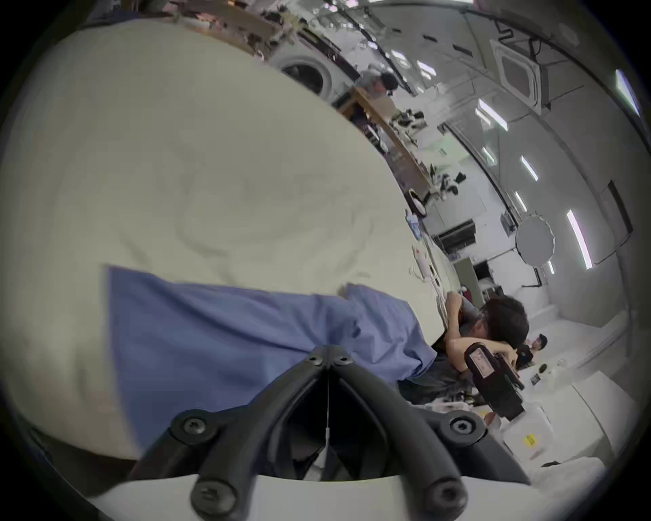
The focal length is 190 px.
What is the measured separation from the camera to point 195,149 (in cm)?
17.8

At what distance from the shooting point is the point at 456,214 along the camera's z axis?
4015mm

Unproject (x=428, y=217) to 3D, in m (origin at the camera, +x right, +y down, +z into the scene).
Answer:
(2.538, -1.070, 4.288)

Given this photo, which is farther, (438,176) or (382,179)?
(438,176)

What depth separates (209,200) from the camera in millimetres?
176

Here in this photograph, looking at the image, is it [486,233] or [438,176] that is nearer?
[438,176]

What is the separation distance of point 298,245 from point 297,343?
0.415 feet

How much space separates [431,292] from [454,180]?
3.992 m

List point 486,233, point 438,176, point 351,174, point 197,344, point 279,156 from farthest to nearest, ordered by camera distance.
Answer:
point 486,233 > point 438,176 > point 351,174 > point 279,156 > point 197,344

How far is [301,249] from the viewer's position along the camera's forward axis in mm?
254

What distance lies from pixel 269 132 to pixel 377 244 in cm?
34.0

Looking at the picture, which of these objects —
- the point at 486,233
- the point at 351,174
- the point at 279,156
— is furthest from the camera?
the point at 486,233

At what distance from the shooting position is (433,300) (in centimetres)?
66.7

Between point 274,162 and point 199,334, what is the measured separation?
270 mm

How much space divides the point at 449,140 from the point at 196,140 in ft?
20.008

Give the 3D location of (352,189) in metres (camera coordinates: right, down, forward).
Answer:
(0.070, -0.185, 0.477)

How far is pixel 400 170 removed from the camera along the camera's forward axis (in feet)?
14.704

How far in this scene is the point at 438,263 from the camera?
170.3 cm

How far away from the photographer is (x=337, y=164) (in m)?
0.477

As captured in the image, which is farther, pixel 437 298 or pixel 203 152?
pixel 437 298

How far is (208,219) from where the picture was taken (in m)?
0.170

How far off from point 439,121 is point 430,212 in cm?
392.7

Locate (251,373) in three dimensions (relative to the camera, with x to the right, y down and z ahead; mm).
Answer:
(-62, 93, 136)
